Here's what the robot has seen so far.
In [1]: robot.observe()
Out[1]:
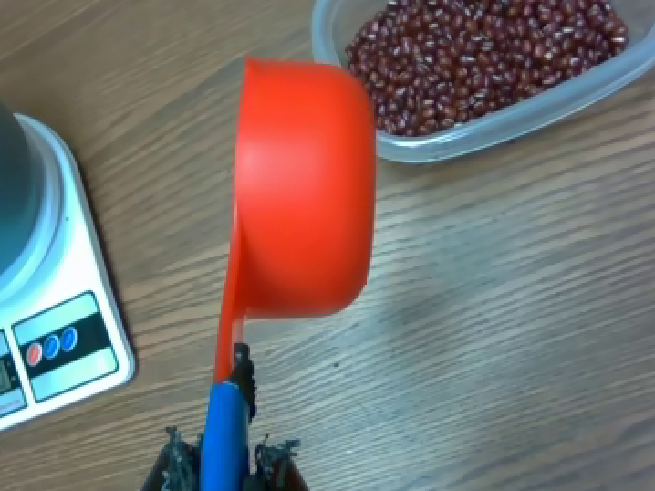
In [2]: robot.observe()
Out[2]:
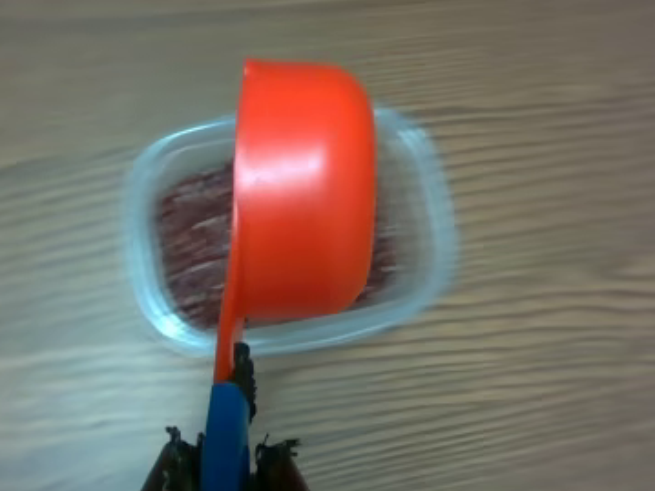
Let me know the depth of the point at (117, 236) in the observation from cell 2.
Around 34.5 centimetres.
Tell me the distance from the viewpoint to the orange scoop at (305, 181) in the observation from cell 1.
Around 11.5 centimetres.
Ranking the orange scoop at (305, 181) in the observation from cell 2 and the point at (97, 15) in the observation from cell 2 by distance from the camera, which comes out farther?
Probably the point at (97, 15) in the observation from cell 2.
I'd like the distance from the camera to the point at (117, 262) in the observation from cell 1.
Depth: 38.9 centimetres.
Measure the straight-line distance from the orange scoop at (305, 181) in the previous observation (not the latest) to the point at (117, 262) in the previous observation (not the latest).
Straight line: 30.8 centimetres.
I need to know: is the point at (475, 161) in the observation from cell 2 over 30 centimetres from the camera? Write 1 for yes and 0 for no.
1
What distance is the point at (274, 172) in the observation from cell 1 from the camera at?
Maybe 11.4 centimetres.
